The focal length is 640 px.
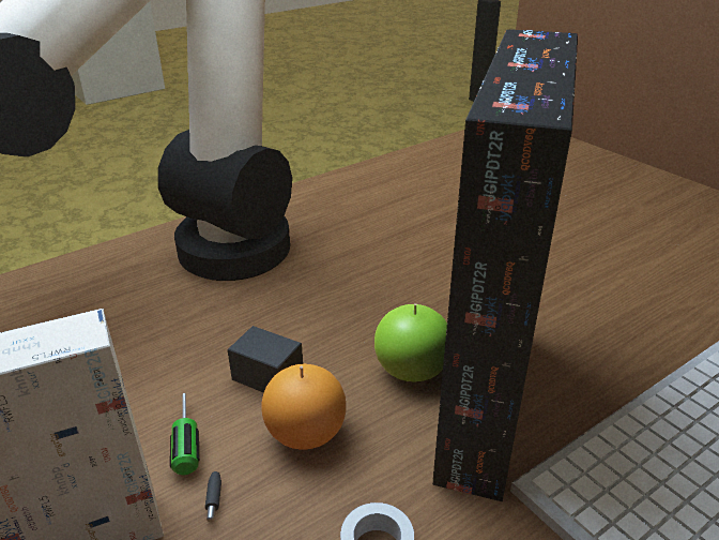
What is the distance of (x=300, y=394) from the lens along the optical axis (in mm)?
478

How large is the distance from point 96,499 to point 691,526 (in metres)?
0.393

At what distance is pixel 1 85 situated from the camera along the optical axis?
0.520 m

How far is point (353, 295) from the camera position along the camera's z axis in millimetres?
687

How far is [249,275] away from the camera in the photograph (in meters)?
0.709

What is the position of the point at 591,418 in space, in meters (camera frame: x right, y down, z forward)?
(0.194, 0.124, 0.538)

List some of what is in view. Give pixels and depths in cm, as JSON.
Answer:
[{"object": "screwdriver", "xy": [184, 445], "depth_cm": 48.6}, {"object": "keyboard", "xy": [700, 447], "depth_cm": 49.0}, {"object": "box", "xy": [43, 432], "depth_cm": 36.0}]

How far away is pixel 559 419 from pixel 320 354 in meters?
0.221

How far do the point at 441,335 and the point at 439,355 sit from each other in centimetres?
1.6

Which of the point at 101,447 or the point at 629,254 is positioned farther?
the point at 629,254

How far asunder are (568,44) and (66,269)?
0.583 metres

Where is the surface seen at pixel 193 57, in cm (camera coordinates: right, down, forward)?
(-16.5, -21.1, 63.0)

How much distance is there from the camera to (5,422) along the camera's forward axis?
34.6 centimetres

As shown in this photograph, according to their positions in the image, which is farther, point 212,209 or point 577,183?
point 577,183

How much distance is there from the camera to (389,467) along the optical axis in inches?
19.49

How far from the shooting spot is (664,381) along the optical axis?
55.4 centimetres

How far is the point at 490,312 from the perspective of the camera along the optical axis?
1.254 feet
